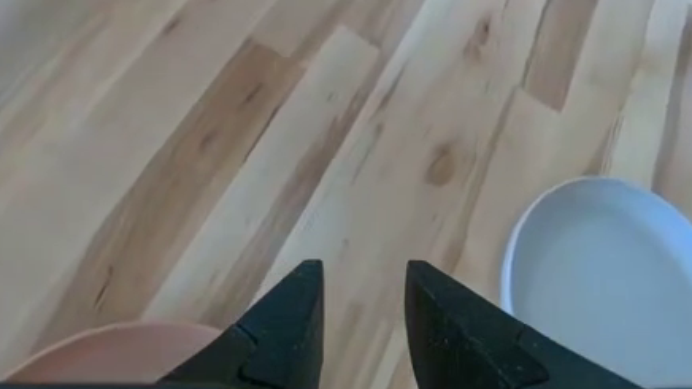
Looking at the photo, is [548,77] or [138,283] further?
[548,77]

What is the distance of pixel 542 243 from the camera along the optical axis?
1.135 ft

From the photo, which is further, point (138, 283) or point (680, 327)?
point (680, 327)

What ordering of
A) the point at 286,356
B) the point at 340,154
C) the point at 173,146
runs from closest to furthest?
the point at 286,356 < the point at 173,146 < the point at 340,154

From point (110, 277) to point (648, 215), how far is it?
0.36m

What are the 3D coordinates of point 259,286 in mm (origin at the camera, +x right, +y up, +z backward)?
(-48, -50, -279)

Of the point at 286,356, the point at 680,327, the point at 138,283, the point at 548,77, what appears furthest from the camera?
the point at 548,77

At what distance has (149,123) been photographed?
29.1 cm

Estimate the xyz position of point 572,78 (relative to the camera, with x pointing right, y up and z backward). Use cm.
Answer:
(18.1, 9.3, -41.8)

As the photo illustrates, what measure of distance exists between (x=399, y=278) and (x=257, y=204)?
9.5cm

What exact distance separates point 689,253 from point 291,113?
0.982 feet

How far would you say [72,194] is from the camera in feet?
0.86

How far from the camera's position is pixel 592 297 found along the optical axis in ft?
1.14

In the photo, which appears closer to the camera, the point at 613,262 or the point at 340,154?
the point at 340,154

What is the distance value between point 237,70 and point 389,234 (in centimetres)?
14.0

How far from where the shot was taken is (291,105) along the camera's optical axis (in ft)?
1.07

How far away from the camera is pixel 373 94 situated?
13.74 inches

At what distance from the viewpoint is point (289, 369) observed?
6.2 cm

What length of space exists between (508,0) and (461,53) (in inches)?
3.19

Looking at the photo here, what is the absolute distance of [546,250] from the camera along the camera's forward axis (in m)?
0.35

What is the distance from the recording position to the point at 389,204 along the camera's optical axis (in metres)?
0.32

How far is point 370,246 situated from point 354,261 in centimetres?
1.4

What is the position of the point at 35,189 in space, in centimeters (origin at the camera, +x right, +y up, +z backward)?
(-16.1, 0.2, -25.9)
